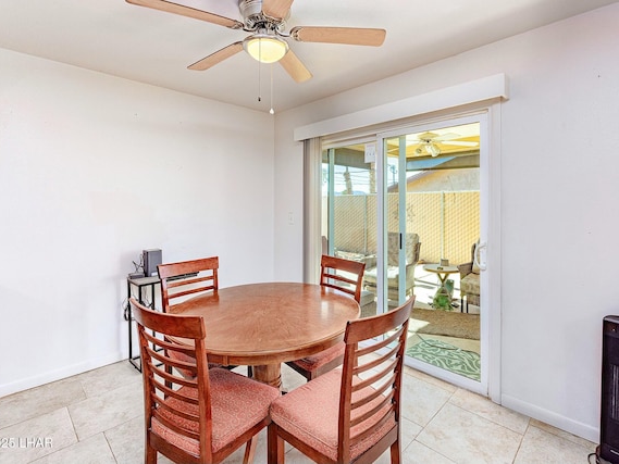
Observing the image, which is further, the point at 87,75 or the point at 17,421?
the point at 87,75

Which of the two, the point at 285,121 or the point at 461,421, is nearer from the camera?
the point at 461,421

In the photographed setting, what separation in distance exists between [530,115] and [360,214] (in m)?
1.59

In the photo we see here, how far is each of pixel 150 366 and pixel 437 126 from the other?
2.38 m

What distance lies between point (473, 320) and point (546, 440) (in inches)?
35.4

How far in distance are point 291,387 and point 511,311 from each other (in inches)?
64.8

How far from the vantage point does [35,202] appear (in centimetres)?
252

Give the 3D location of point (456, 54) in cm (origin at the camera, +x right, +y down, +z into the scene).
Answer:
(106, -127, 230)

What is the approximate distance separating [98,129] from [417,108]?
8.46ft

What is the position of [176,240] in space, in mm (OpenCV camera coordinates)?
(-1281, 85, 3231)

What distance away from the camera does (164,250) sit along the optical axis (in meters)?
3.17

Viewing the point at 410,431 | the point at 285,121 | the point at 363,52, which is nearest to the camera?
the point at 410,431

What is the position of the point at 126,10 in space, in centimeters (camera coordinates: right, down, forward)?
(-102, -124, 187)

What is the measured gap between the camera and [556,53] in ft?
6.18

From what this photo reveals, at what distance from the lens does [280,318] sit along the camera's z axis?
1711 mm

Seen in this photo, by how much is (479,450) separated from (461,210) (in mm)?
1551

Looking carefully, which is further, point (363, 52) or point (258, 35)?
point (363, 52)

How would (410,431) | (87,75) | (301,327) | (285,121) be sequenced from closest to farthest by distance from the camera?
(301,327), (410,431), (87,75), (285,121)

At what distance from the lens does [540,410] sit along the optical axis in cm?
199

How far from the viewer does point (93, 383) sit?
2.58m

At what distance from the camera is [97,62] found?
8.42 ft

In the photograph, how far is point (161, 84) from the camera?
9.87 feet

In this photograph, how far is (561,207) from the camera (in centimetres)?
189
